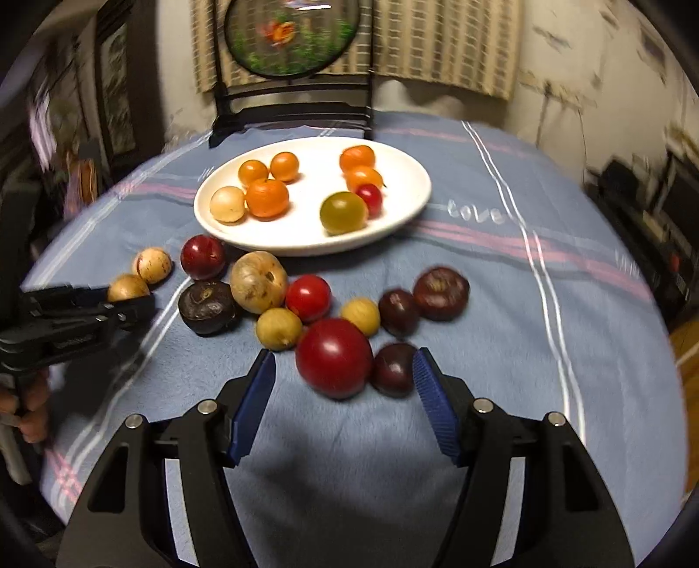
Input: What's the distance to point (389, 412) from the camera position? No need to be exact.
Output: About 14 centimetres.
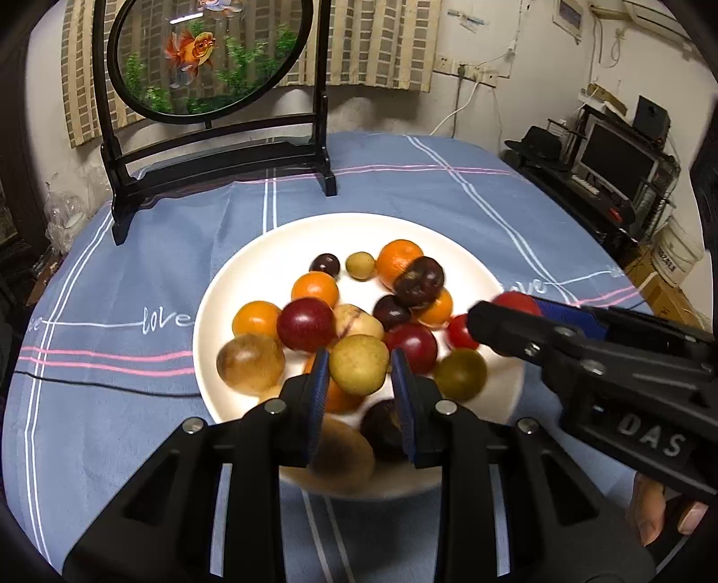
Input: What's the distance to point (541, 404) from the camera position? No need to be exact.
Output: About 18 centimetres.
